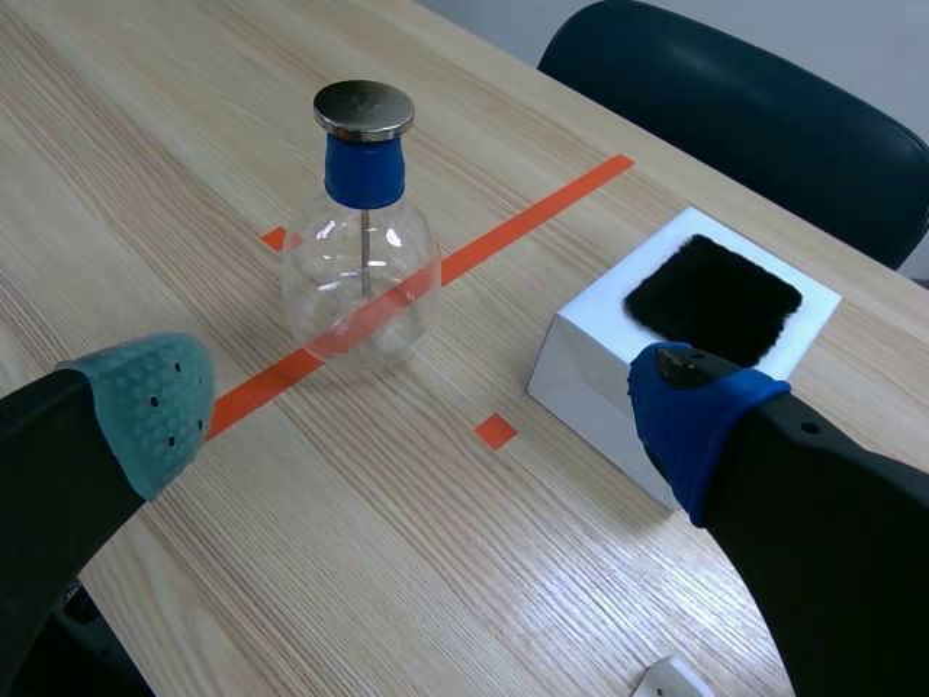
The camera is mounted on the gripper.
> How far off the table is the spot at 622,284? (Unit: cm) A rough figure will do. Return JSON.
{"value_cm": 8}
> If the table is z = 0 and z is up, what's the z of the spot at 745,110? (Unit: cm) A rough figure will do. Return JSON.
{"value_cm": 3}
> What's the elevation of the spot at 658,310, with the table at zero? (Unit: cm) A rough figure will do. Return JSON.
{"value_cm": 8}
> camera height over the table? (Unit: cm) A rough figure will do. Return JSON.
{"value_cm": 30}
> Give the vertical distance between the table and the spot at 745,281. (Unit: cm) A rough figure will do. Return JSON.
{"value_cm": 8}
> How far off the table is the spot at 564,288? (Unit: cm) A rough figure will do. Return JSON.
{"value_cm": 0}
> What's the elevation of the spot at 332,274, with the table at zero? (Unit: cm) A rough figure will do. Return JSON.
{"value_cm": 8}
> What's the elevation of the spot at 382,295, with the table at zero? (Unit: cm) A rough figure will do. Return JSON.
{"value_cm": 7}
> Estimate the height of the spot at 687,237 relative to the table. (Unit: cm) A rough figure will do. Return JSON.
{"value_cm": 8}
